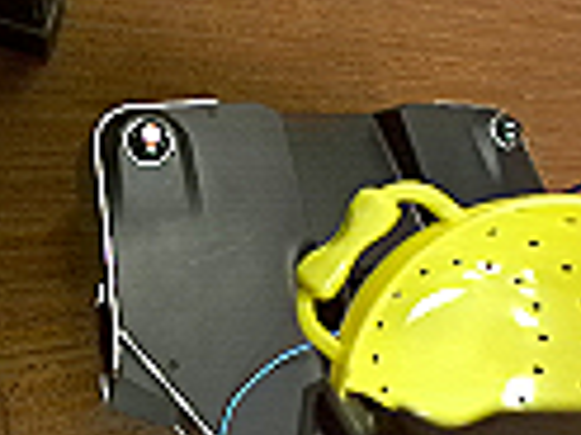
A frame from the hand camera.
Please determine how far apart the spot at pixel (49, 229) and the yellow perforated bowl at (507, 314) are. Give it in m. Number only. 0.697
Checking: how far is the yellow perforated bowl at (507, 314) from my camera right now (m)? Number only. 0.150
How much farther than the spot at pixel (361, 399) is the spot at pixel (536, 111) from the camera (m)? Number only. 1.013
